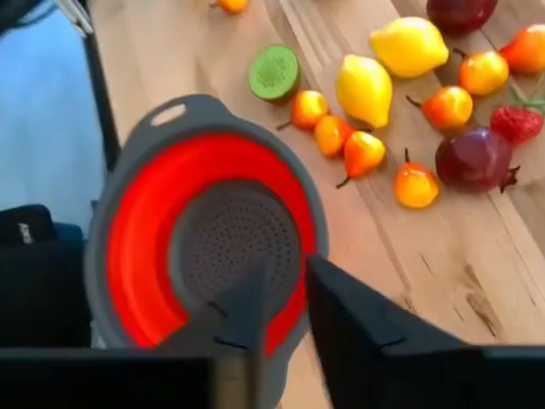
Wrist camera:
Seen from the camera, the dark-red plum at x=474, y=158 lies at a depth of 24.2 cm.
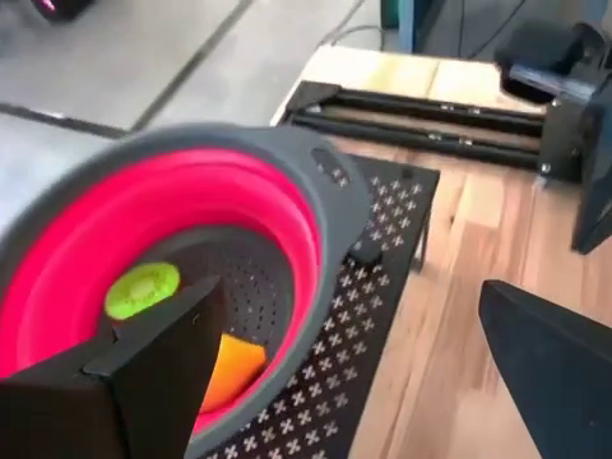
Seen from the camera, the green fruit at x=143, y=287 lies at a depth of 25.8 cm.
